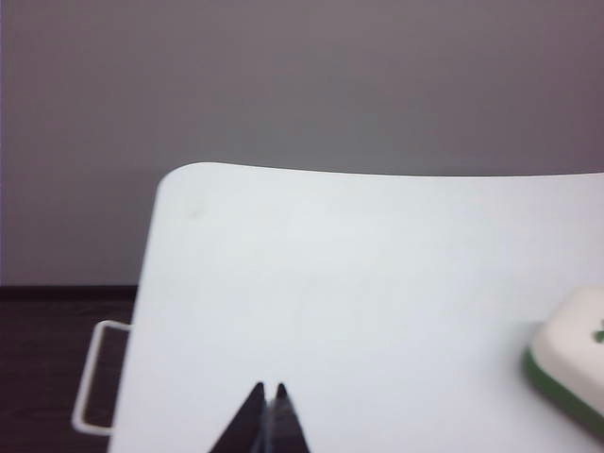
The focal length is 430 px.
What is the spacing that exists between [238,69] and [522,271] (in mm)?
549

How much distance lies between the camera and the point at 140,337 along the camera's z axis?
1.024ft

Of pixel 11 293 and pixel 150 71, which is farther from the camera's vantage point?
pixel 11 293

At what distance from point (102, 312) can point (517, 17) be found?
3.778ft

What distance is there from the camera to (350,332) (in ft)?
1.08

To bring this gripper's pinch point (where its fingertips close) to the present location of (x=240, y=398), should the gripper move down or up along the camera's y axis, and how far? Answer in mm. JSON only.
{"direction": "down", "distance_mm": 75}

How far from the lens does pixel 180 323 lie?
32.4cm

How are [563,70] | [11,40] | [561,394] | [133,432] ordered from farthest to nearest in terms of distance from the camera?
[563,70] > [11,40] > [561,394] > [133,432]

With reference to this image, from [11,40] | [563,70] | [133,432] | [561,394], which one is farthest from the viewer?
[563,70]

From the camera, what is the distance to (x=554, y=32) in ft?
2.33

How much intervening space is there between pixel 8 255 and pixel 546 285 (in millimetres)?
1134

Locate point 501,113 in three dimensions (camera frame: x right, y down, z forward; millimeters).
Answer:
(365, -217, 820)

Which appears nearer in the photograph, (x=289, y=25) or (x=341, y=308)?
(x=341, y=308)

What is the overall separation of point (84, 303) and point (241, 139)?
69.8 centimetres

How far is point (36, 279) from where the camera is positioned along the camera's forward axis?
110.3 cm

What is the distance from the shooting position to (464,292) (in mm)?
369

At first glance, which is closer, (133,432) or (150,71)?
(133,432)

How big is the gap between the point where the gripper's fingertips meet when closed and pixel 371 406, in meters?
0.21

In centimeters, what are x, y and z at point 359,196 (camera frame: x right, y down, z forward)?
(5.3, -3.3, 45.8)

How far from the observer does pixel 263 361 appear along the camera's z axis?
30.5 cm

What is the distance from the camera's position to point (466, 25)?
69.3 centimetres

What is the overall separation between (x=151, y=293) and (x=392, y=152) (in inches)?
25.24

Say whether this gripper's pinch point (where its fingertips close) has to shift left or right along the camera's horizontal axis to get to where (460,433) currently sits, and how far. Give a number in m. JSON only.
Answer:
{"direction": "right", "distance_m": 0.106}

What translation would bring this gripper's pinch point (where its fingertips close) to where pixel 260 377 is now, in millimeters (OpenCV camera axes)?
(-24, 65, 200)

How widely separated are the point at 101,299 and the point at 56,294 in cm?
11.0

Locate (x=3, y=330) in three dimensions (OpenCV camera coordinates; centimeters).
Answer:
(-77.8, 26.2, 108.9)

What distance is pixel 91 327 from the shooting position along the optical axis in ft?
3.68
